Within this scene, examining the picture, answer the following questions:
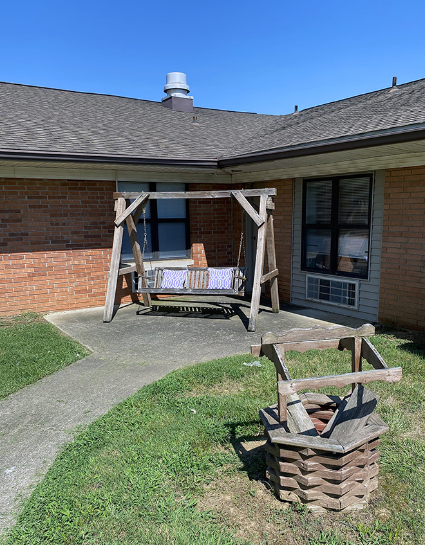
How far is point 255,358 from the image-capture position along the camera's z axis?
5.40m

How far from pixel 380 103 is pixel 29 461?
7.75 m

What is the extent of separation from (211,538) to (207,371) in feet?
8.36

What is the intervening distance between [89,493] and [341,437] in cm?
178

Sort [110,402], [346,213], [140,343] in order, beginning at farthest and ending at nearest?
[346,213] → [140,343] → [110,402]

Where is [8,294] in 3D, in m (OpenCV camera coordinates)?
(-3.90, 0.41, 7.79)

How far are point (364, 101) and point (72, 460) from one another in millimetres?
8232

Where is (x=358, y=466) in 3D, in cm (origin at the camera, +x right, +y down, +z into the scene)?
(95, 126, 264)

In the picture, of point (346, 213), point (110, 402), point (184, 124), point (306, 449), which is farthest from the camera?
point (184, 124)

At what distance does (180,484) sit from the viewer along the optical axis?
2.96 metres

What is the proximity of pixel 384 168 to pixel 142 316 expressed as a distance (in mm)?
5053

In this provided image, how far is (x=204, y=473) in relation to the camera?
3068mm

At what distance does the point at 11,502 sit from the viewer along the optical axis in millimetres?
2873

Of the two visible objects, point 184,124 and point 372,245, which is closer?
point 372,245

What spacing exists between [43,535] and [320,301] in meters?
6.62

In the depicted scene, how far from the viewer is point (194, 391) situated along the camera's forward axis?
4492mm

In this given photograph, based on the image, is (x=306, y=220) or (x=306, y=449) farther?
(x=306, y=220)

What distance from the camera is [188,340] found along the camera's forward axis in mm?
6391

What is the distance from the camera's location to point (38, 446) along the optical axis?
3562mm

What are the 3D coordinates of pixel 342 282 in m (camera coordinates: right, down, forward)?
(2.45, 0.19, 7.69)

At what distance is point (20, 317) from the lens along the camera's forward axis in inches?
305

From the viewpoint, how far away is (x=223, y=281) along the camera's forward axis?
7.71 meters

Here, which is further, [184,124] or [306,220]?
[184,124]
